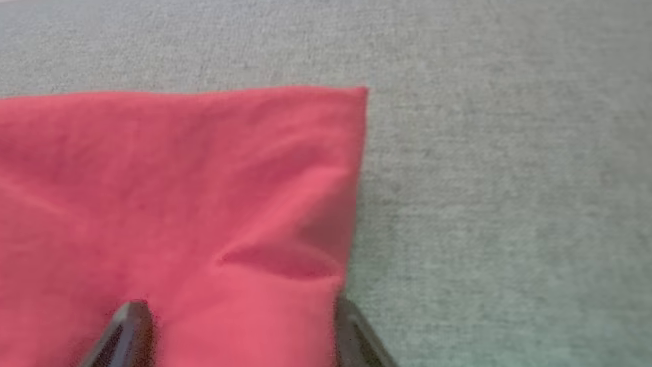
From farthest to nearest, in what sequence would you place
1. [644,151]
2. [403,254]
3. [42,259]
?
[644,151] → [403,254] → [42,259]

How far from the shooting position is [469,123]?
141 mm

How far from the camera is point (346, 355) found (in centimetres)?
8.3

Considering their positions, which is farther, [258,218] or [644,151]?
[644,151]

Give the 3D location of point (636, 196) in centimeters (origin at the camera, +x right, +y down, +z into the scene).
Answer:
(6.6, 0.4, 12.1)

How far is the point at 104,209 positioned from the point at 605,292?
102 mm

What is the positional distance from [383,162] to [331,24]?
2.98 inches

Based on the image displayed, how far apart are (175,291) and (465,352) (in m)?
0.06

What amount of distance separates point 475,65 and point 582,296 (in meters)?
0.08

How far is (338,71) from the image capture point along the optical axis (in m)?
0.16

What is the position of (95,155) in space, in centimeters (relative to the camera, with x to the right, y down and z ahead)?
(-4.9, -0.7, 10.2)

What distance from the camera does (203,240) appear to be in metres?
0.10

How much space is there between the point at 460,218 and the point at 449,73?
57 mm

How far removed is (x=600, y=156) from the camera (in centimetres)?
13.1

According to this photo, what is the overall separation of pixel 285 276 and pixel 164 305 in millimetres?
26

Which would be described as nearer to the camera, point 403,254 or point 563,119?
point 403,254

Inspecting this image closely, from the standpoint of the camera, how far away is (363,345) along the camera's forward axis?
87 mm

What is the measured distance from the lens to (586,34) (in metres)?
0.17

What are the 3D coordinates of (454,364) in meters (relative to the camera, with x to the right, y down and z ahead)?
(0.024, 0.034, 0.093)

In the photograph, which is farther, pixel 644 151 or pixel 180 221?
pixel 644 151

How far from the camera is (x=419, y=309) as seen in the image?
10.1 cm

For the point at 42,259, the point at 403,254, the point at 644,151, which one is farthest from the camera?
the point at 644,151

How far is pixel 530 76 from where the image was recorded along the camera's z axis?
155 mm
